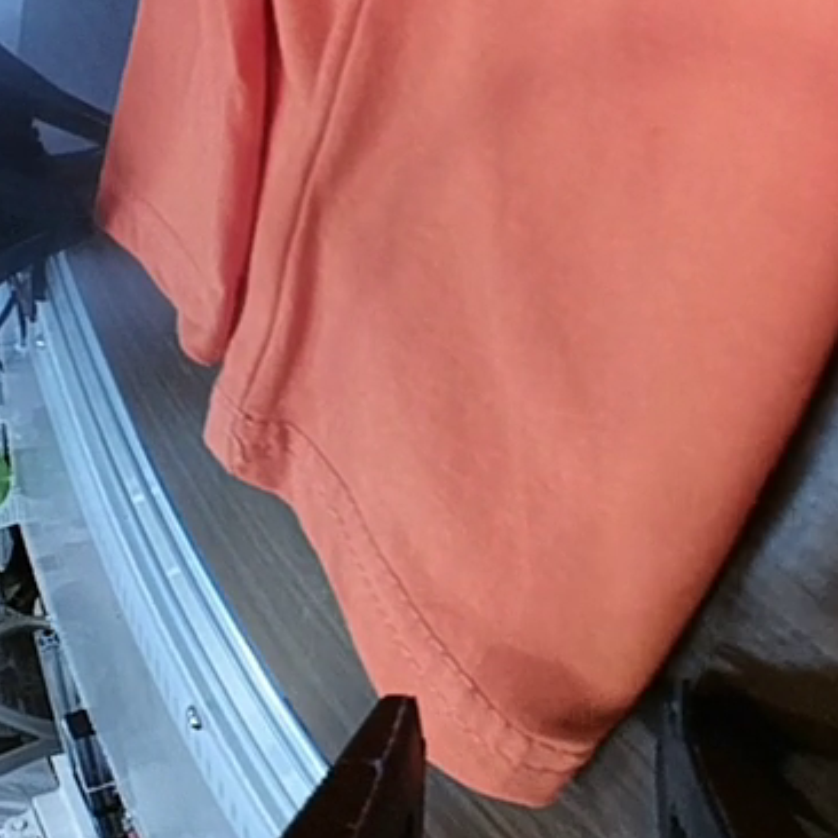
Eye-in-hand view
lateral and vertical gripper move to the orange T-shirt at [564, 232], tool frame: Right: 0.3 cm, up: 5.9 cm.
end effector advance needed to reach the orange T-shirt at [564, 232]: 2.7 cm.
